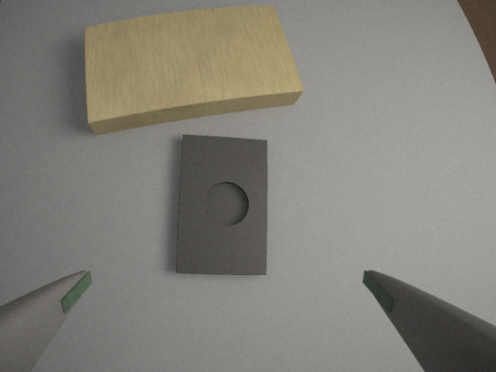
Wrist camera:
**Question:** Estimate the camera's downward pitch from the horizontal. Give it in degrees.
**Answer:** 74 deg

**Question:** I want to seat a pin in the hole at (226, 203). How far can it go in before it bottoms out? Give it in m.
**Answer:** 0.006 m

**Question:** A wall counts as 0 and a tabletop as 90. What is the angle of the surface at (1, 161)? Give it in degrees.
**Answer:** 90 deg

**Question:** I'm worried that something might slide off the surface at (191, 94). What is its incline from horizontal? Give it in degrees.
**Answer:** 0 deg

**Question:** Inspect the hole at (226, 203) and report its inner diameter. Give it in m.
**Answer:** 0.035 m

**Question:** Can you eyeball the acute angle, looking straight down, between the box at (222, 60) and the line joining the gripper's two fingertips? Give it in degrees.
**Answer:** 12 deg

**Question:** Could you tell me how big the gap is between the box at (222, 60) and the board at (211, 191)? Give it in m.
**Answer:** 0.016 m

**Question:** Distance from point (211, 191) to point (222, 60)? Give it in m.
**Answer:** 0.109 m

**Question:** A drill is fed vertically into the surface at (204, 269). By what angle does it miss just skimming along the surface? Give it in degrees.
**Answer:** 89 deg

